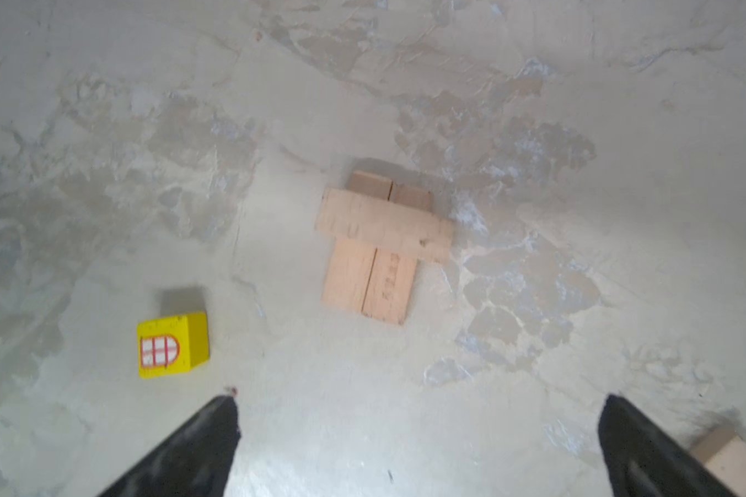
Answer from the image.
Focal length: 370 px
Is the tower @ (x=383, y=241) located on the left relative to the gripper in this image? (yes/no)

Yes.

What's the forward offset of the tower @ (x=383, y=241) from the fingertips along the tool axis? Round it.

11 centimetres or so.

